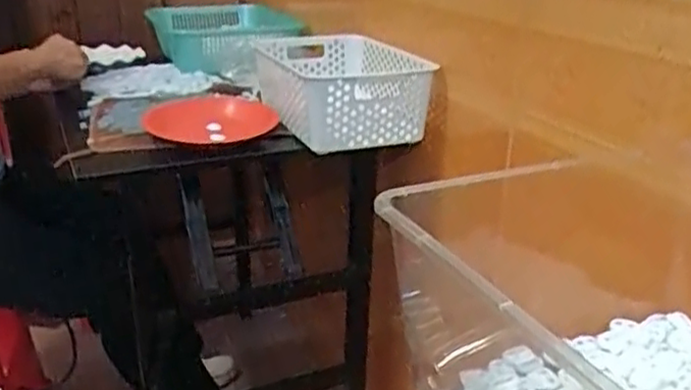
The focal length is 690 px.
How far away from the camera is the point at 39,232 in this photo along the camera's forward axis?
1.16m

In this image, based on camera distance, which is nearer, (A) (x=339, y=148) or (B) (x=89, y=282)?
(A) (x=339, y=148)

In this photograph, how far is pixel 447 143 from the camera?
1036 millimetres

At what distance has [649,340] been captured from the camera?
20.61 inches

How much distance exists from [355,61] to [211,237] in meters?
0.41

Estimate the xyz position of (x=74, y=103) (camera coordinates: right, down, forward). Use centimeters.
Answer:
(-50.7, -17.1, 129.8)

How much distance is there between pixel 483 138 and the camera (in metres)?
1.01

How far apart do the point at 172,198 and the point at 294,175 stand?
0.19 meters

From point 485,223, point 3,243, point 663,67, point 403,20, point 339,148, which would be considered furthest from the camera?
point 403,20

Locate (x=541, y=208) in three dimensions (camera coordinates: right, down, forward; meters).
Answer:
(0.251, 0.018, 0.887)

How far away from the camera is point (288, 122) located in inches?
40.82

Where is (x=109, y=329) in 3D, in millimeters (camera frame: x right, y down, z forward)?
(-444, 252, 1303)

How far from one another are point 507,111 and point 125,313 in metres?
0.78

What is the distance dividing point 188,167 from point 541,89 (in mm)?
506

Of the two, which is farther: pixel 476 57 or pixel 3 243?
pixel 3 243

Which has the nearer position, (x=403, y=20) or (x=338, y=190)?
(x=338, y=190)

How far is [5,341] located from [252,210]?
21.07 inches

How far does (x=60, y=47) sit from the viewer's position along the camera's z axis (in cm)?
114.2

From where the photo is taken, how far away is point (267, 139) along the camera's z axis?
1.03 meters

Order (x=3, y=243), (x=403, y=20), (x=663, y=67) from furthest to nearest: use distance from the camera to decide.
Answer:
(x=403, y=20) > (x=3, y=243) > (x=663, y=67)

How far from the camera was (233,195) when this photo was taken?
107.7 centimetres

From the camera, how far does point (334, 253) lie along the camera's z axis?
1194 millimetres

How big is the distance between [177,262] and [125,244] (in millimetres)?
94
